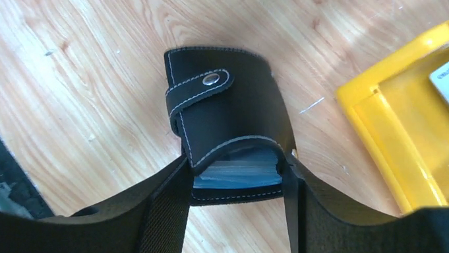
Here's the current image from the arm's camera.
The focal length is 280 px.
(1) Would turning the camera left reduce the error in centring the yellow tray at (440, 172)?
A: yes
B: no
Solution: B
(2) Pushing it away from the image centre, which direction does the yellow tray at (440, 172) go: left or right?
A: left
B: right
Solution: B
